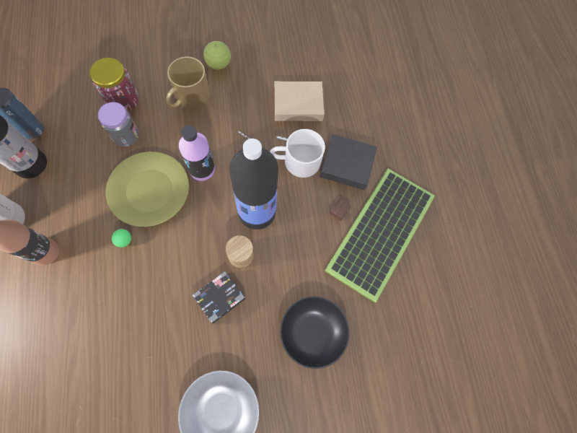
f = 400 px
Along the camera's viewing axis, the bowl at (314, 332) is eighty-five centimetres out.
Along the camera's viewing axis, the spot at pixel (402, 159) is one hundred centimetres out.
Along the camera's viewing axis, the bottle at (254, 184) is sixty-nine centimetres out.
